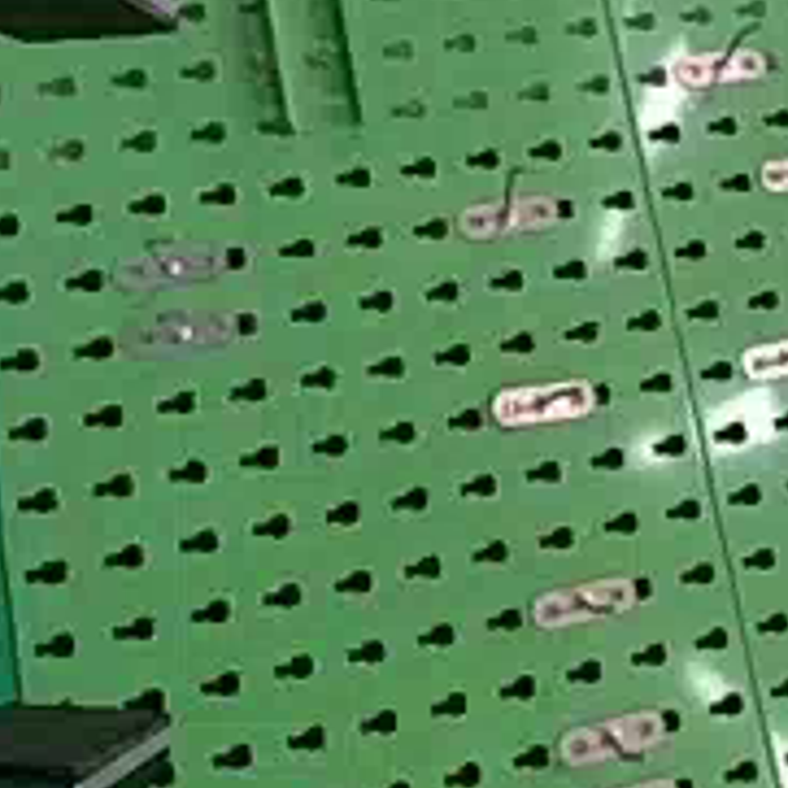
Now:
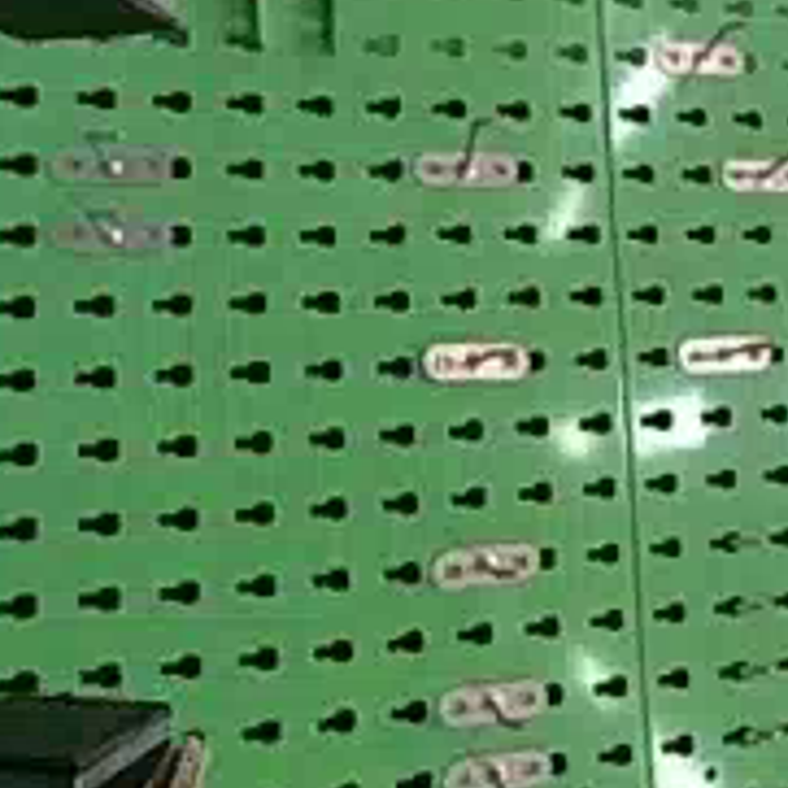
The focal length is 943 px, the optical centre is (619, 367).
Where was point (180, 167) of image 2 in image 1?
[235, 258]
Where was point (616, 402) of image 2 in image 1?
[686, 422]
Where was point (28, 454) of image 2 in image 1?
[135, 556]
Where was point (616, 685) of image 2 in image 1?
[730, 703]
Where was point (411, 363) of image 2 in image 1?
[480, 414]
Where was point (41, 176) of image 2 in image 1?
[109, 289]
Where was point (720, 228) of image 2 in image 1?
[768, 232]
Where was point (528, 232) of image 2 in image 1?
[578, 268]
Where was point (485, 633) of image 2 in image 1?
[593, 670]
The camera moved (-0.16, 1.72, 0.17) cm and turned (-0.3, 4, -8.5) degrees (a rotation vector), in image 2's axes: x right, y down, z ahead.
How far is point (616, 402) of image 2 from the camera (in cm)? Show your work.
Match in image 1: (686, 422)
Lens distortion: small
Corrected for the turn = (686, 422) rotated by (0.3, -4, 8.5) degrees = (612, 421)
Disparity in y = 421 - 402 = 19 px
Pixels from centre = 421 - 367 = 54 px
Depth = (focal length × move down - pixels from centre × move ahead) / disparity = (943 × 1.72 - 54 × 0.17) / 19 = (1621.96 - 9.18) / 19 = 1612.78 / 19 = 84.9 cm
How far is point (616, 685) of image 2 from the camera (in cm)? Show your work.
Match in image 1: (730, 703)
Lens distortion: small
Corrected for the turn = (730, 703) rotated by (0.3, -4, 8.5) degrees = (614, 704)
Disparity in y = 704 - 685 = 19 px
Pixels from centre = 704 - 367 = 337 px
Depth = (focal length × move down - pixels from centre × move ahead) / disparity = (943 × 1.72 - 337 × 0.17) / 19 = (1621.96 - 57.29) / 19 = 1564.67 / 19 = 82.4 cm
